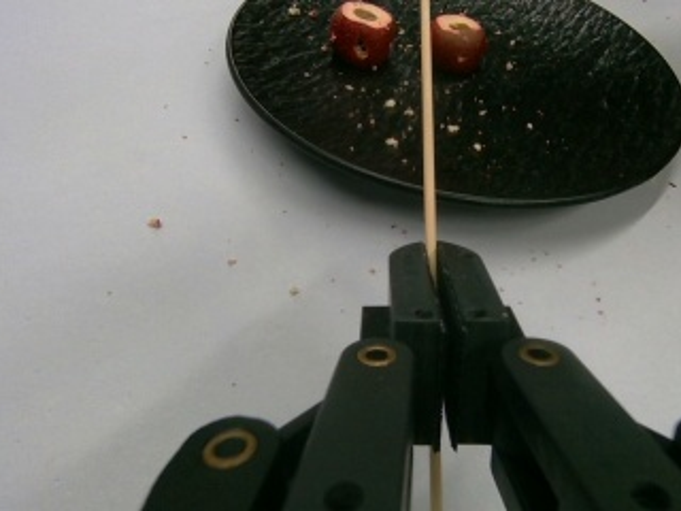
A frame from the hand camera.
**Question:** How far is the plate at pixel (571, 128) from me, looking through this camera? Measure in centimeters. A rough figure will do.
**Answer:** 19 centimeters

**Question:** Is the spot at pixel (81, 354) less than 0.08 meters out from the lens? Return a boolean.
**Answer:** false

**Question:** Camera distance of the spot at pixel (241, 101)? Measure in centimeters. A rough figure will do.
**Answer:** 21 centimeters

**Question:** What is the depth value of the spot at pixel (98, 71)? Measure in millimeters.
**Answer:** 224 millimeters

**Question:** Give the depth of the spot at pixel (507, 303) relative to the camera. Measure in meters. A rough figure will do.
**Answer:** 0.15 meters

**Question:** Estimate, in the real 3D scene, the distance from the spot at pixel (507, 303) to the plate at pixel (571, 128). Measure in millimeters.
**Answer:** 95 millimeters

